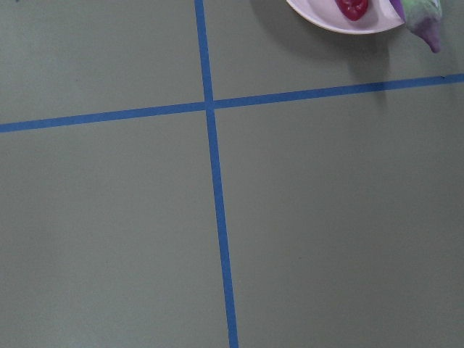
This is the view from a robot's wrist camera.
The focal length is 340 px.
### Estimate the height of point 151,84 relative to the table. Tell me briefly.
It's 0.0 centimetres up.

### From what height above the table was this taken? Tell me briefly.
It's 38.4 centimetres up.

